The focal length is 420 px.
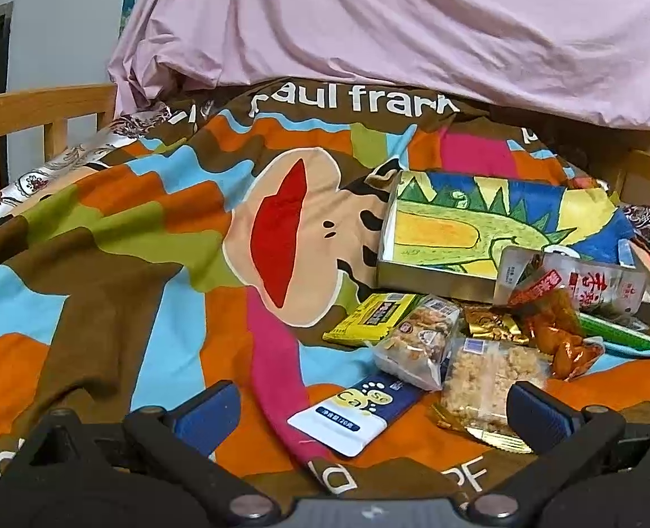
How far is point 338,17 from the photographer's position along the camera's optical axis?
2.484 ft

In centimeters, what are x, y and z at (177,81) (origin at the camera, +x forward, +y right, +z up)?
(78.5, -31.8, 38.3)

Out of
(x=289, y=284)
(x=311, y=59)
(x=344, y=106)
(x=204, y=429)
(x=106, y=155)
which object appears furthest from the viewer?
(x=311, y=59)

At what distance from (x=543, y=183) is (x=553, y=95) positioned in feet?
0.73

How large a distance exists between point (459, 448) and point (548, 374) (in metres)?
0.13

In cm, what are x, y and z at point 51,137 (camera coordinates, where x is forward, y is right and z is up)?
(51.5, -42.1, 19.5)

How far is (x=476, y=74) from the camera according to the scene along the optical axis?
698mm

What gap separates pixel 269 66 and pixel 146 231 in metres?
0.57

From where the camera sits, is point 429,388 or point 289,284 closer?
point 429,388

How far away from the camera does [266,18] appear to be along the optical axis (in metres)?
0.79

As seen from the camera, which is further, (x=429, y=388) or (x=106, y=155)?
(x=106, y=155)

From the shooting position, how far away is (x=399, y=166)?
61.3 cm

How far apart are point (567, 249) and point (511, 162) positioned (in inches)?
8.11

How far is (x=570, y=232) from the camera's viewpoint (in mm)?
517

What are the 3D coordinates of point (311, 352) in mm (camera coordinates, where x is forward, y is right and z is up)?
(295, -10, -63)

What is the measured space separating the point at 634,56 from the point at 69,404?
0.98m

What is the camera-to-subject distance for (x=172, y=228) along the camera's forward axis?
0.37 metres

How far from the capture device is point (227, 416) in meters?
0.12

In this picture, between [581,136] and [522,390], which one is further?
[581,136]

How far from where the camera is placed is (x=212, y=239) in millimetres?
387

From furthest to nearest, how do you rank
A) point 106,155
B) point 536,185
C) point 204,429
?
1. point 536,185
2. point 106,155
3. point 204,429

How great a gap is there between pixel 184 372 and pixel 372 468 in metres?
0.13

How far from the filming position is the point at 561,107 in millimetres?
675
